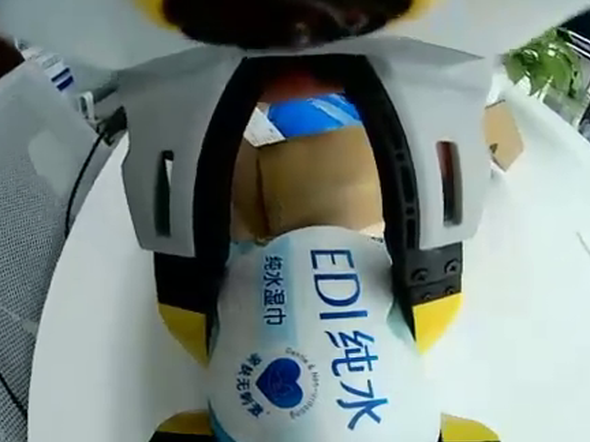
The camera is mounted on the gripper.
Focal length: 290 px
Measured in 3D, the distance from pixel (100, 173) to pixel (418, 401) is 38.6 centimeters.
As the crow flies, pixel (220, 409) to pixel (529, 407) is 18.9 centimeters.
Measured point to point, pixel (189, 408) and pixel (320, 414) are 10.2 centimeters apart.
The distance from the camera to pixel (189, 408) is 12.6 centimeters.
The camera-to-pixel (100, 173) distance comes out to 30.1 centimeters.
